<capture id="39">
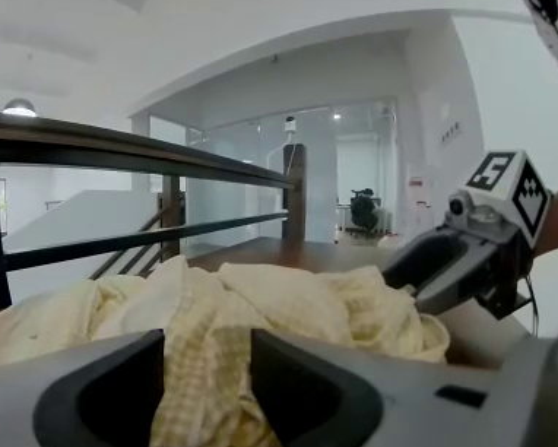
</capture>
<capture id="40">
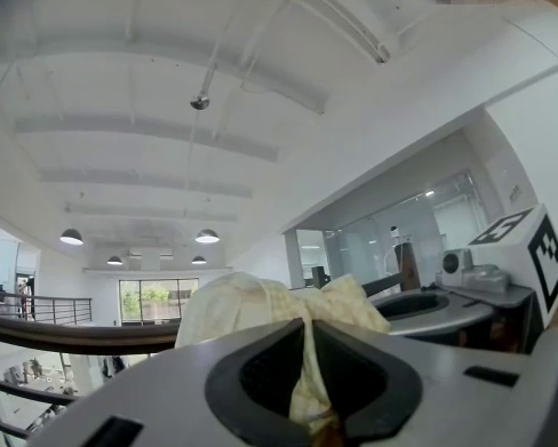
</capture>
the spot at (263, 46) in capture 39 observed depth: 159 cm
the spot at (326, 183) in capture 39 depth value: 364 cm
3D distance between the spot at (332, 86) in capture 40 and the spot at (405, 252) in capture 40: 252 cm
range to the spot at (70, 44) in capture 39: 192 cm
